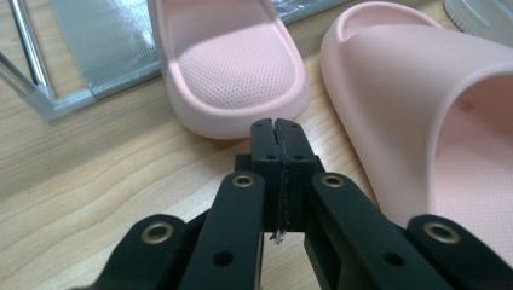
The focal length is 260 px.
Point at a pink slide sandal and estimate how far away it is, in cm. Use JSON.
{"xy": [234, 71], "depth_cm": 14.6}
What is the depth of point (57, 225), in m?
0.148
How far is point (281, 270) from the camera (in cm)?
14.2
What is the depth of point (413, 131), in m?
0.127
